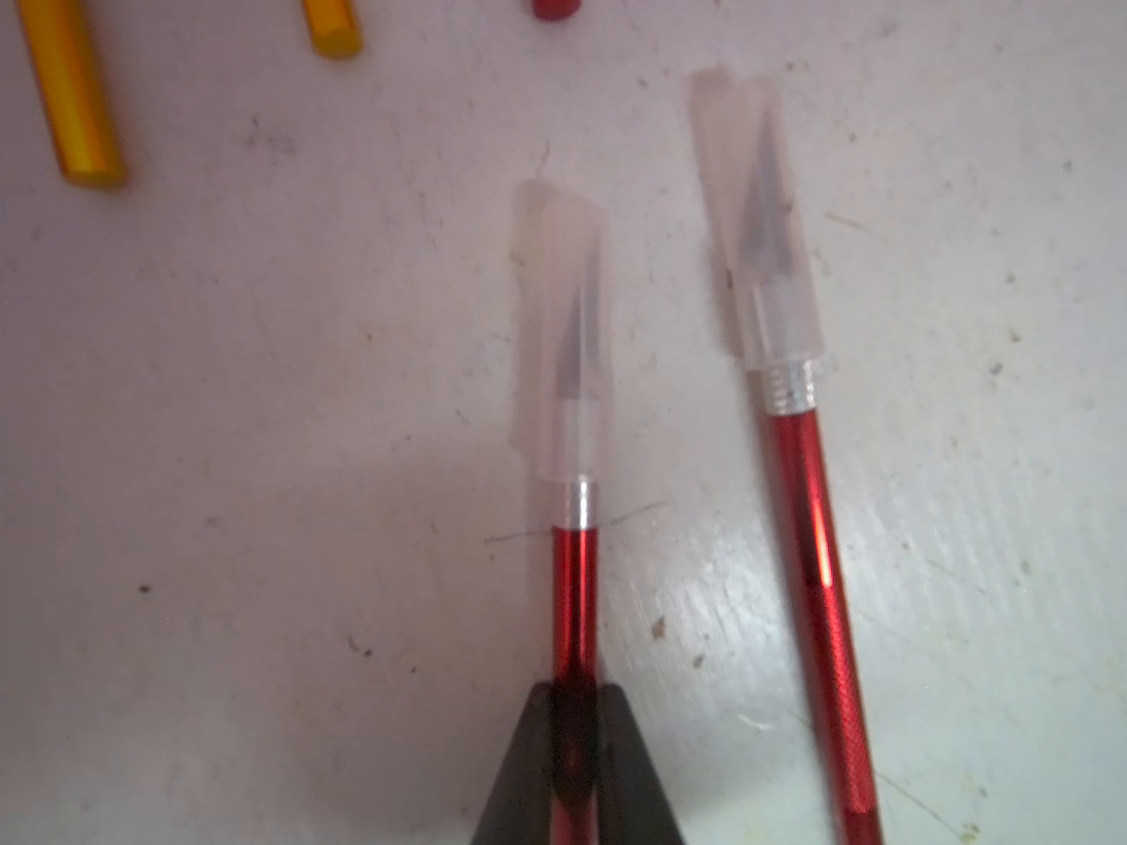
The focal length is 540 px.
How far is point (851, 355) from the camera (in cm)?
9.5
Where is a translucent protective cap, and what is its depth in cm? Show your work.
Location: (744, 165)
Edge pixels: (728, 73), (782, 367)
Size in the image = sqrt((782 - 728)**2 + (367 - 73)**2) = 299 px
True size ~ 4.6 cm
Distance from the camera = focal length * true size / size in the image = 540 * 4.6 / 299 = 8.3 cm
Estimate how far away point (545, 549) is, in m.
0.094
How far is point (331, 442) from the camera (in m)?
0.090
